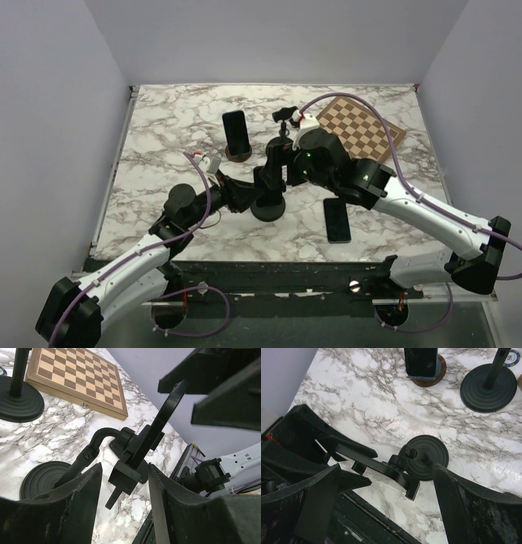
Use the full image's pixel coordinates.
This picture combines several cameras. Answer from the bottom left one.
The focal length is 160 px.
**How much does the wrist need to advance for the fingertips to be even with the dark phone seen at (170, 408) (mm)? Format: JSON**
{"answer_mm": 20}

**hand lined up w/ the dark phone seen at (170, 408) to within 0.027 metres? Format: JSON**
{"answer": false}

